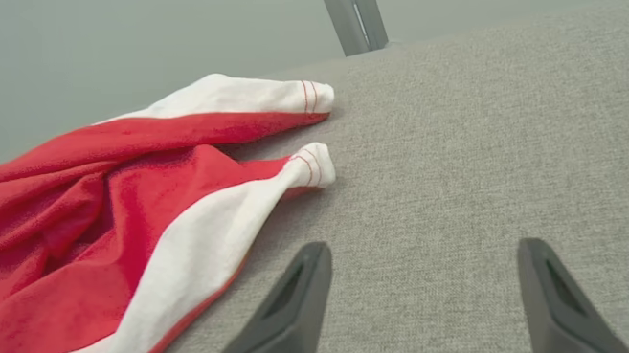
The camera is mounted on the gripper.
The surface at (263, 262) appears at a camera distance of 8.7 inches.
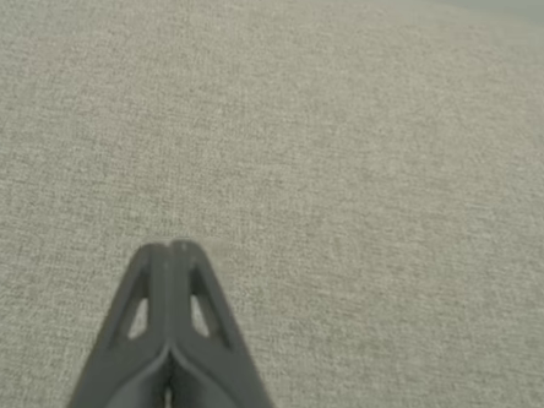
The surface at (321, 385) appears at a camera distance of 7.0 inches.
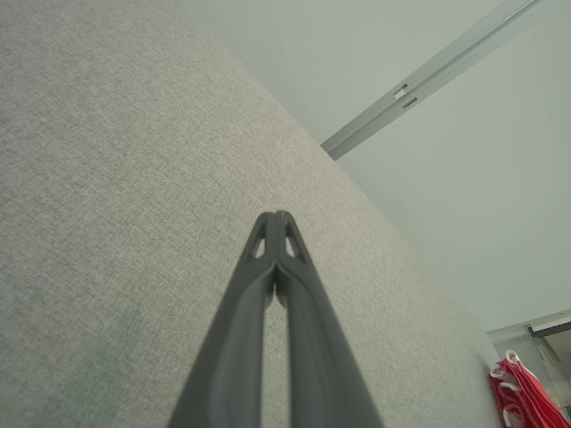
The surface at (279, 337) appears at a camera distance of 7.9 inches.
